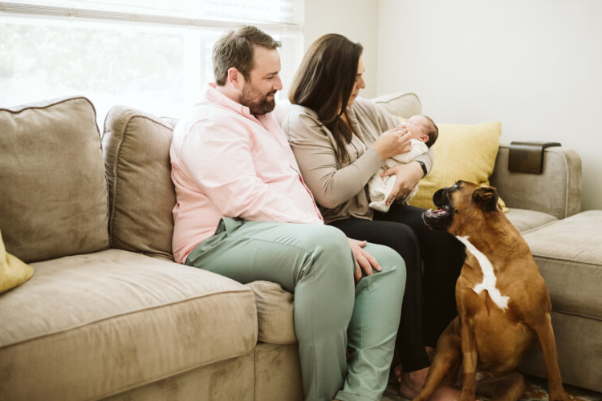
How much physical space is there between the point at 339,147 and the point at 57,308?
3.61 ft

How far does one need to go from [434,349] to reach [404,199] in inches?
21.2

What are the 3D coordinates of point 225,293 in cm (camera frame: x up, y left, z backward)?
(-23, 19, -173)

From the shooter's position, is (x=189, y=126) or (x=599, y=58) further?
(x=599, y=58)

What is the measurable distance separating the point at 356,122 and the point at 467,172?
2.31 ft

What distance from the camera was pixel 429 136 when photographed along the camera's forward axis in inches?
100

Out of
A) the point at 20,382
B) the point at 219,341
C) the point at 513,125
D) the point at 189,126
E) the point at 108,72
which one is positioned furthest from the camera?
the point at 513,125

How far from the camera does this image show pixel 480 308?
2.04 m

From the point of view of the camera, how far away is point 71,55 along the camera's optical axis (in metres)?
2.65

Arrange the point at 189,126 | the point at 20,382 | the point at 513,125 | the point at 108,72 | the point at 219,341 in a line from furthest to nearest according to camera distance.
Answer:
1. the point at 513,125
2. the point at 108,72
3. the point at 189,126
4. the point at 219,341
5. the point at 20,382

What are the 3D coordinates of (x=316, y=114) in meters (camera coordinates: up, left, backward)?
(0.29, -0.05, -2.28)

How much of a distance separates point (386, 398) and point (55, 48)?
173cm

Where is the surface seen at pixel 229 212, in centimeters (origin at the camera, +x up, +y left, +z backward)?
(-4, 20, -198)

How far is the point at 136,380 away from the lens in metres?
1.53

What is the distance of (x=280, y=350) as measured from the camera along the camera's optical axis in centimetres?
190

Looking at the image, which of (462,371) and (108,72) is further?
(108,72)

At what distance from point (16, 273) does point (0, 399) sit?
15.4 inches

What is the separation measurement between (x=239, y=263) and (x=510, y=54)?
82.9 inches

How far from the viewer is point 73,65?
266 cm

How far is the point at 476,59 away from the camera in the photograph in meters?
3.50

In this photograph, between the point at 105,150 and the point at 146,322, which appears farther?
the point at 105,150

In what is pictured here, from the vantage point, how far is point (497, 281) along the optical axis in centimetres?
202

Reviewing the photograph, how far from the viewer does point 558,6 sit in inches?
126
